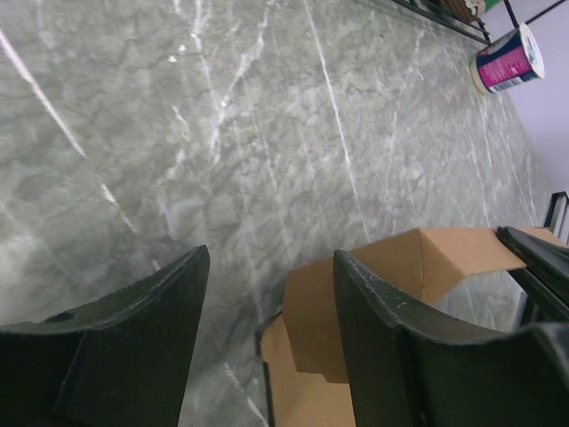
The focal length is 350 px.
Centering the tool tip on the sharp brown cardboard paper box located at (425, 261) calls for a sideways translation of 0.059 m right.
